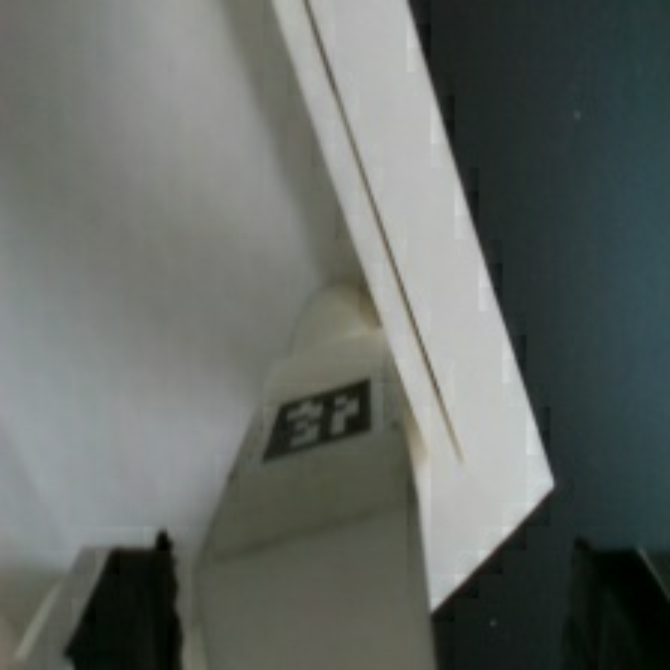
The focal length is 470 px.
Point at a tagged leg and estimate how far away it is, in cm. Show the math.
Pixel: (315, 495)
Opposite edges: (224, 493), (412, 475)
Size in the image = √((412 - 224)² + (493 - 475)²) = 189 px
True size ≈ 4.0 cm
Distance from the camera = focal length × true size / size in the image = 470 × 4.0 / 189 = 9.9 cm
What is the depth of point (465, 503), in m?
0.139
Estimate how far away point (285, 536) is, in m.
0.086
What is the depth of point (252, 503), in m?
0.095
